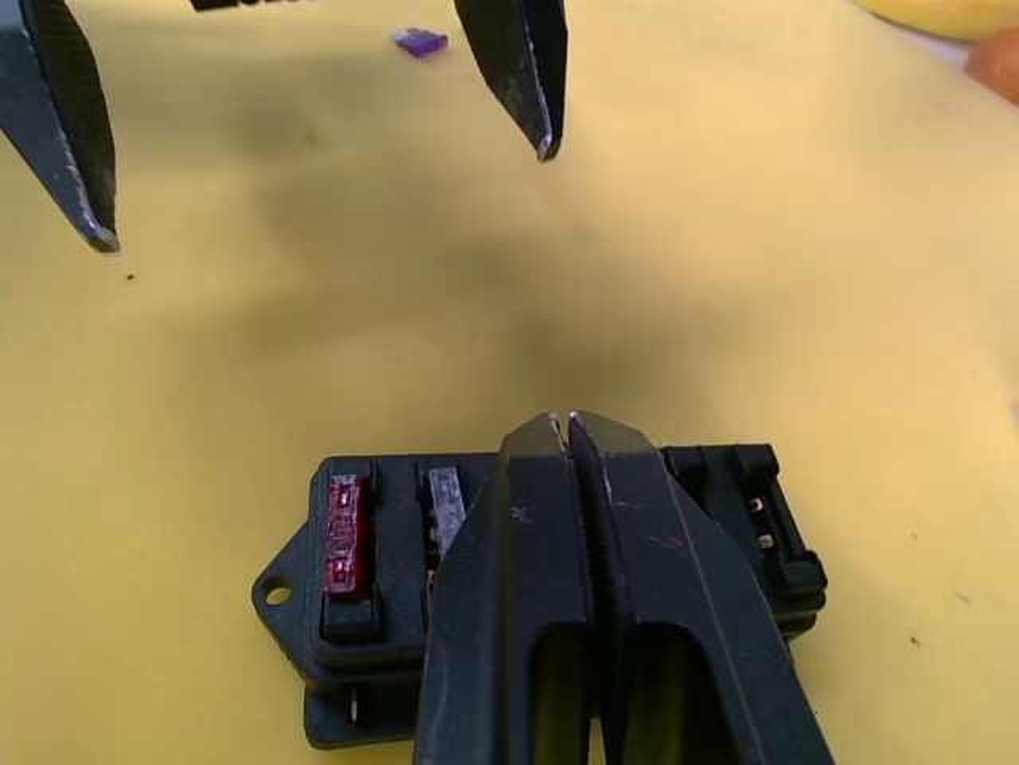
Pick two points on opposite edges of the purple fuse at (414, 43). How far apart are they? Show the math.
Actual span ≈ 2.2 cm
Edges: (395, 43), (448, 43)
Span in the image = 448 - 395 = 53 px
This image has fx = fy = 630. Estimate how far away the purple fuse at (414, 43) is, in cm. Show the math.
Depth = focal length · actual span / span in the image = 630 · 2.2 / 53 = 26.2 cm
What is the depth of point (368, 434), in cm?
13.6
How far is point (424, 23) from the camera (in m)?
0.257
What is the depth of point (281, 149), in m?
0.188
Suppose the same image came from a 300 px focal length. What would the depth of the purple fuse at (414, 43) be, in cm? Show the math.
Depth = focal length · actual span / span in the image = 300 · 2.2 / 53 = 12.5 cm
